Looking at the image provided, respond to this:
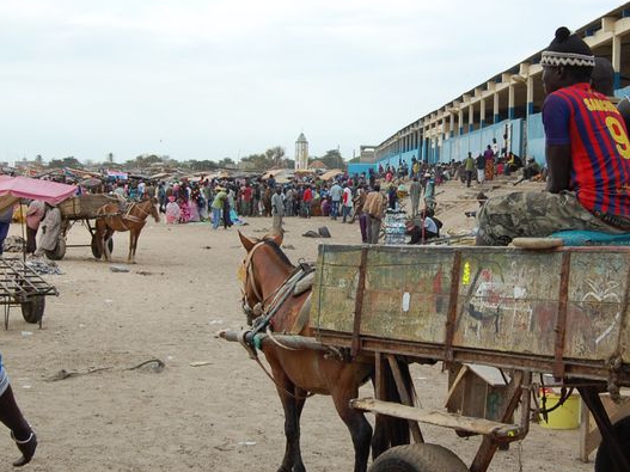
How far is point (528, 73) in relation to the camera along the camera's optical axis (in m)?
34.8

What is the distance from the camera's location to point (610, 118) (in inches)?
166

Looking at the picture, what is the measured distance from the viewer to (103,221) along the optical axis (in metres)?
23.1

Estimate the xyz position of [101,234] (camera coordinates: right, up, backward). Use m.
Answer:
(-5.42, 0.05, -23.37)

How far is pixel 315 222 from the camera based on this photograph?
43.8m

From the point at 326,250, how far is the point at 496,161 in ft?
109

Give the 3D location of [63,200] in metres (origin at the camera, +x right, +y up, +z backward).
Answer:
(-5.85, 0.86, -21.48)

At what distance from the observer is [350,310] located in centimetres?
502

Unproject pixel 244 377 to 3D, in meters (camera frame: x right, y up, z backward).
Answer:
(-0.78, -1.58, -10.30)

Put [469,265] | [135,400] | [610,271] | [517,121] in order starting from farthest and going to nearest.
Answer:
[517,121], [135,400], [469,265], [610,271]

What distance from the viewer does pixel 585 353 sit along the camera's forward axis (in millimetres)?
3651

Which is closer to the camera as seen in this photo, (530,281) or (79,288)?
(530,281)

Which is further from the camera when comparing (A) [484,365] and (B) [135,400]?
(B) [135,400]

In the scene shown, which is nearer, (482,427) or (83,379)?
(482,427)

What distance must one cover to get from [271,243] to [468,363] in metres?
3.09

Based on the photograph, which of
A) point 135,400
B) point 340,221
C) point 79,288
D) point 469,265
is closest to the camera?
point 469,265

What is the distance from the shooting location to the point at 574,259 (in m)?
3.74

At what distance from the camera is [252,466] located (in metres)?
6.92

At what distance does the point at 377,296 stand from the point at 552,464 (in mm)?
3081

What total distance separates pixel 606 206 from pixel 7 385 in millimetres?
2723

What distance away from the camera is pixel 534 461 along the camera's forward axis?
23.3 ft

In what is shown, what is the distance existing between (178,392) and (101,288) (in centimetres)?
870

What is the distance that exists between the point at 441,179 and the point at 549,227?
40.0m
